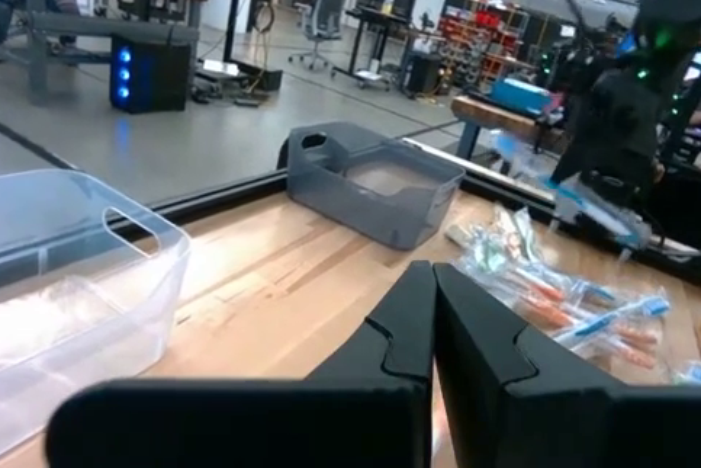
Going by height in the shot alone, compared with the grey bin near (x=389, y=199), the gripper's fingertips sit lower.
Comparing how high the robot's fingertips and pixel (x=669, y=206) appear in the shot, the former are lower.
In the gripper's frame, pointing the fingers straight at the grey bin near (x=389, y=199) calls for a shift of 0.01 m to the left and 0.11 m down.
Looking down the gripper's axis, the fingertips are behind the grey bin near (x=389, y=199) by 0.39 m.
